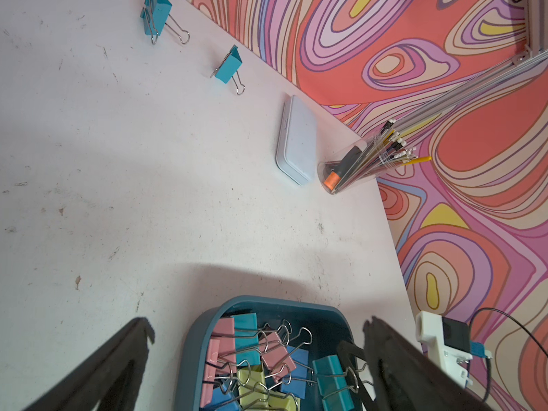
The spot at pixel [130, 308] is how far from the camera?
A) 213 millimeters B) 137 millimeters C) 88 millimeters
A
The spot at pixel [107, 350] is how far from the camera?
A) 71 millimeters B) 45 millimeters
A
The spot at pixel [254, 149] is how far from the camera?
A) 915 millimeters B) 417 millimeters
B
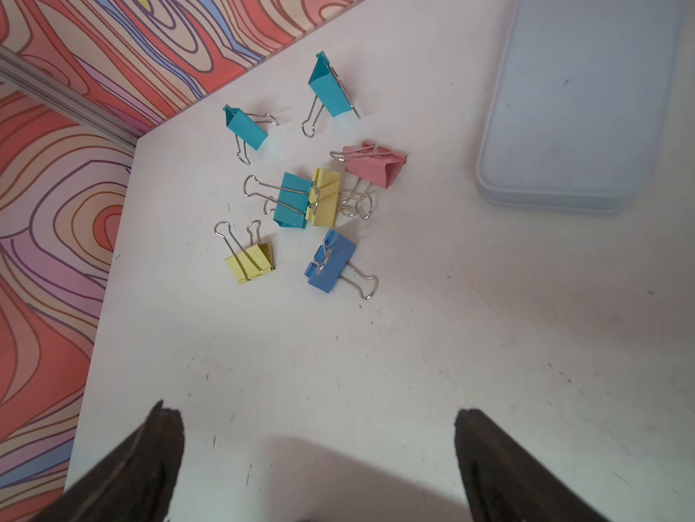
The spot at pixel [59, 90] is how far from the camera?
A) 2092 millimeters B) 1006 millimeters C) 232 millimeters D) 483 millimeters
D
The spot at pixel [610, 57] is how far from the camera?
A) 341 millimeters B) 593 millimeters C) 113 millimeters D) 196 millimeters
D
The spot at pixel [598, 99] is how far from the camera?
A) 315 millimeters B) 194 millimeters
B
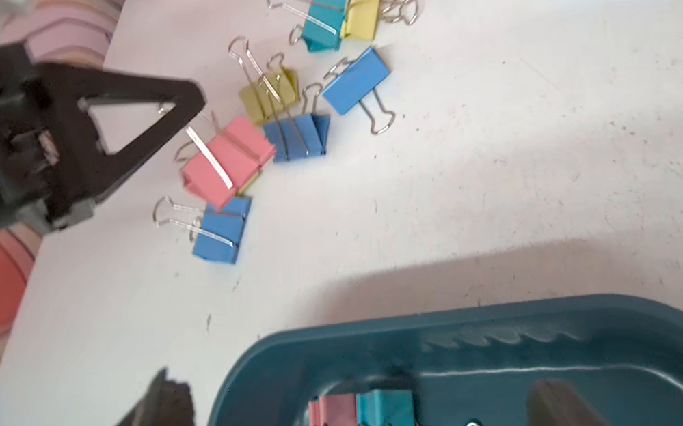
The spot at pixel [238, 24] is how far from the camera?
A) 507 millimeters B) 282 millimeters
A
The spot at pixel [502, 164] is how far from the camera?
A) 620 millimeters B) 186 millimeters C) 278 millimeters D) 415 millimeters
C
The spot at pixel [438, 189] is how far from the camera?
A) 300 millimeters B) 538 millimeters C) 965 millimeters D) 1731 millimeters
A
